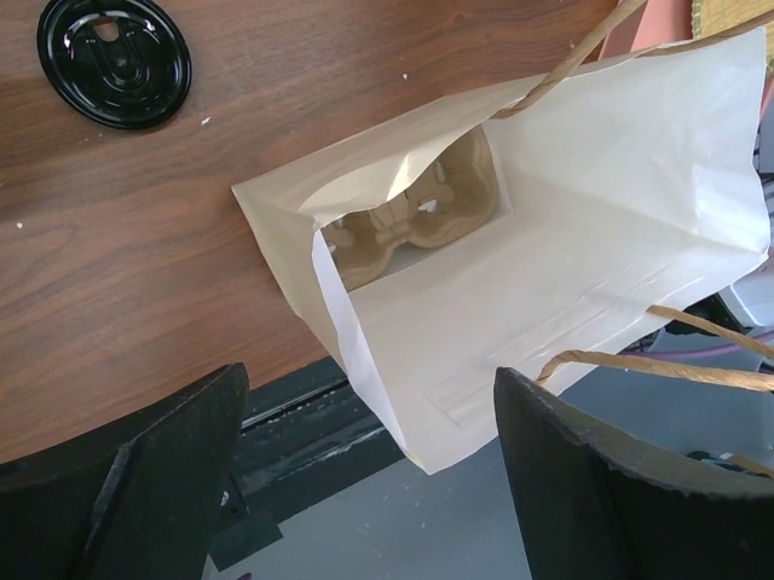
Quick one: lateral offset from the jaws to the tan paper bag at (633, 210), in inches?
About 6.3in right, I think.
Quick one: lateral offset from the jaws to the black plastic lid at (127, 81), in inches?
About 7.0in left, I think.
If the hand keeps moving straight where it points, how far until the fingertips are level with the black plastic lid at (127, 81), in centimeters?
25.1cm.
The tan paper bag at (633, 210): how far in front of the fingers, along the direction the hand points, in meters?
The tan paper bag at (633, 210): 0.155m.
